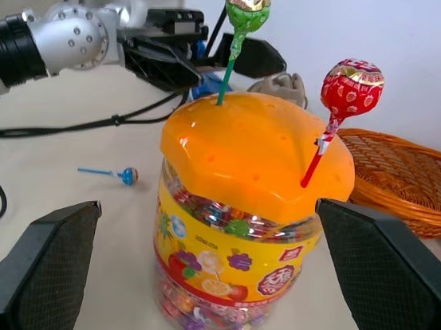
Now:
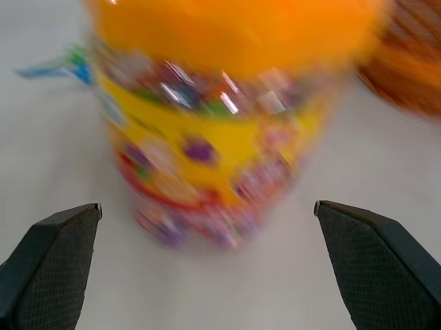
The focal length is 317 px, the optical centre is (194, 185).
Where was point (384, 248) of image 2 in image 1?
on the gripper
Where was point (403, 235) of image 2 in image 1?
on the gripper
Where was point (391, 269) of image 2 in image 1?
on the gripper
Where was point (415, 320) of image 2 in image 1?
on the gripper
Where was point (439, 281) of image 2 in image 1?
on the gripper
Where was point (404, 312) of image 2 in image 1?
on the gripper
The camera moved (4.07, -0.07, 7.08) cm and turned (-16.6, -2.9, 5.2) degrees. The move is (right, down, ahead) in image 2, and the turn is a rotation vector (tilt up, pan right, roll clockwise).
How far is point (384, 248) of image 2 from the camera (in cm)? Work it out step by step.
Same point in image 1: it moves with the camera, so can't triangulate
Estimated depth ≈ 6.9 cm
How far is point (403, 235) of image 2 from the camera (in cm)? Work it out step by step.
Same point in image 1: it moves with the camera, so can't triangulate
Estimated depth ≈ 7.1 cm
